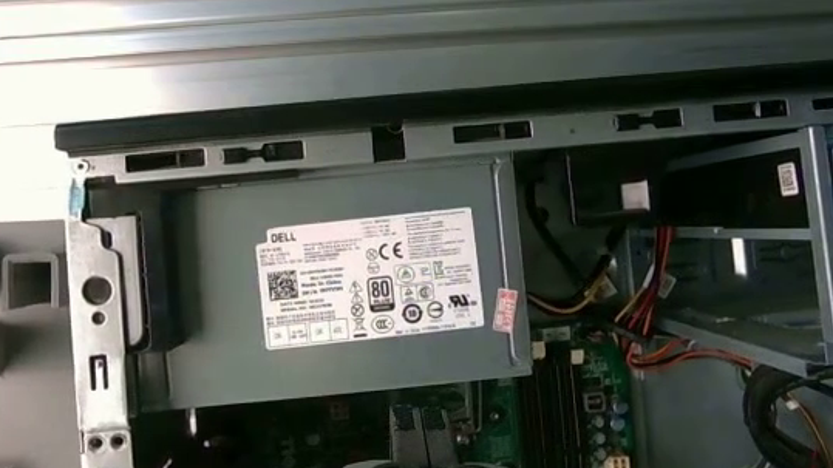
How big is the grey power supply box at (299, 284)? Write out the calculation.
Actual size ≈ 12.1 cm
Edge pixels: (180, 296), (522, 264)
Apparent size = √((522 - 180)² + (296 - 264)²) = 343 px
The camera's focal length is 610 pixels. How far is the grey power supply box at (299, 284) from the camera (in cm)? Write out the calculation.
Distance = focal length × actual size / apparent size = 610 × 12.1 / 343 = 21.5 cm
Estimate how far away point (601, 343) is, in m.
0.354
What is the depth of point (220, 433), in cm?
35.1
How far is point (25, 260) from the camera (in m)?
0.330
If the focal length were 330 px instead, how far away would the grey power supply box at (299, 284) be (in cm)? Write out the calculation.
Distance = focal length × actual size / apparent size = 330 × 12.1 / 343 = 11.6 cm
